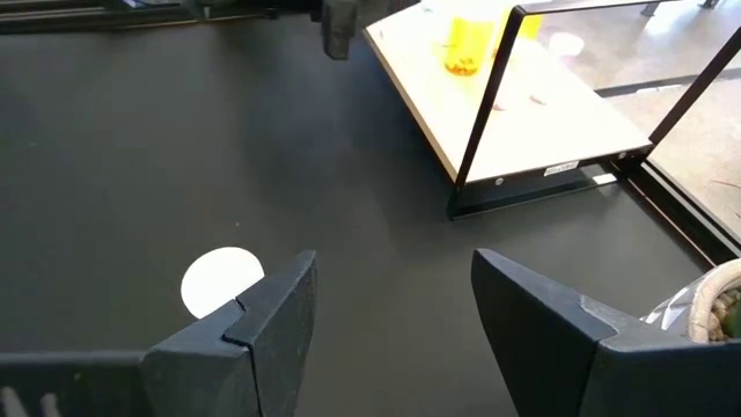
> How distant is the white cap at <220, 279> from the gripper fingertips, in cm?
Around 21.6 cm
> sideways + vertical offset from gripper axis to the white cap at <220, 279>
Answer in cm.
12.3 cm to the left, then 9.5 cm down
